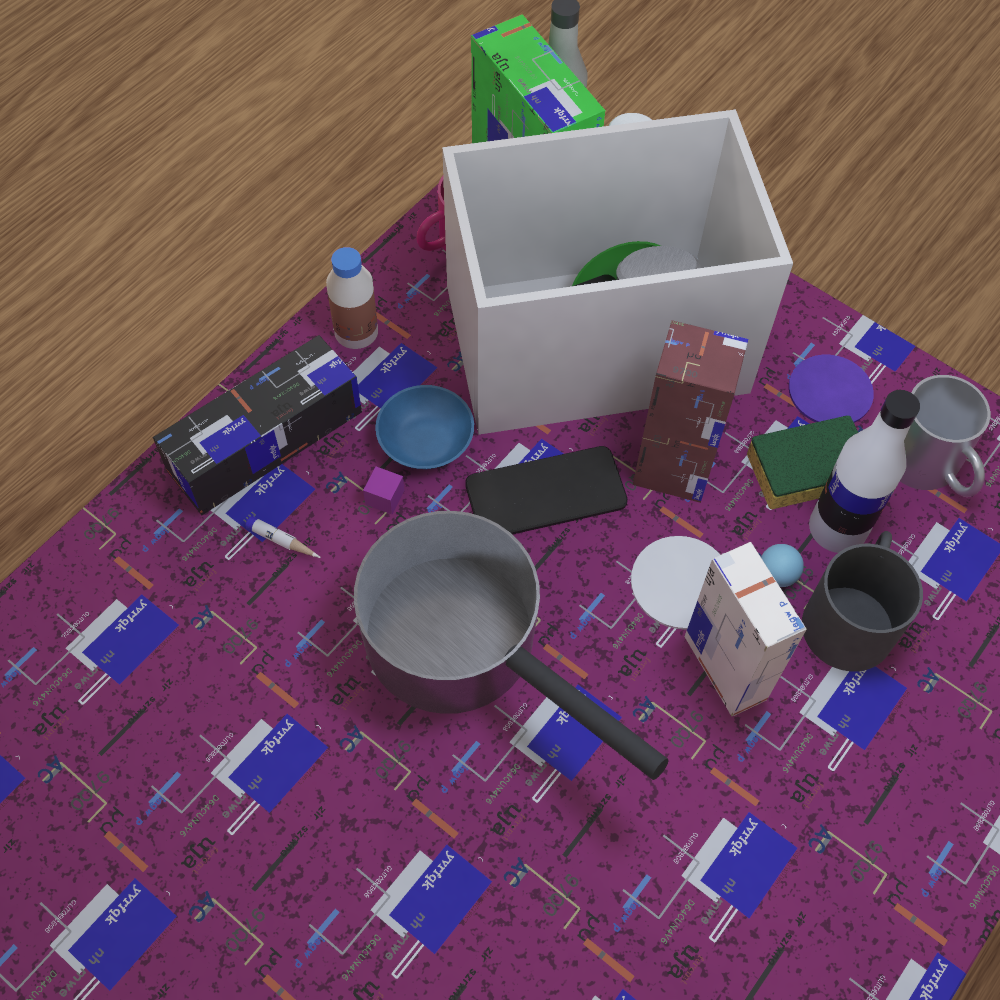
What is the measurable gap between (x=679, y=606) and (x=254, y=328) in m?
1.25

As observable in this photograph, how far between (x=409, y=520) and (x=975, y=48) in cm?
201.8

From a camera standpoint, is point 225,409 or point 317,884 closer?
point 317,884

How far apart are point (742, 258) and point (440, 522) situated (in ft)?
1.37

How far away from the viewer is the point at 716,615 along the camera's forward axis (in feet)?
3.81

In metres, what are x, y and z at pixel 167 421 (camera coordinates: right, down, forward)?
(-0.563, -0.133, 2.196)

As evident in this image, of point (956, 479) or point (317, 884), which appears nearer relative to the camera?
point (317, 884)

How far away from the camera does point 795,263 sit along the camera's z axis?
2.38 metres

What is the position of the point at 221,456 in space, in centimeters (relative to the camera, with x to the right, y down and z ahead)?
(-27.5, -4.3, 128.0)

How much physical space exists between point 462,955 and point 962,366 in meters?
1.56

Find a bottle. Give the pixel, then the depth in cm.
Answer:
(864, 476), 119.1 cm

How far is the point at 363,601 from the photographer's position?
4.019 ft

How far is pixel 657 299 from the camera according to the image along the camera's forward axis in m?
1.23

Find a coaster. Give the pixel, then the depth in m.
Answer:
(830, 388), 1.407 m

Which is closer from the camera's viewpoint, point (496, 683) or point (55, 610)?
point (496, 683)

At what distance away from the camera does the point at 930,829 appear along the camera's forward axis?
1.18 metres

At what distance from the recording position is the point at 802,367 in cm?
142.0

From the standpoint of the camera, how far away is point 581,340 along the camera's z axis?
1261mm

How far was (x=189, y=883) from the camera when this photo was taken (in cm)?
114.9
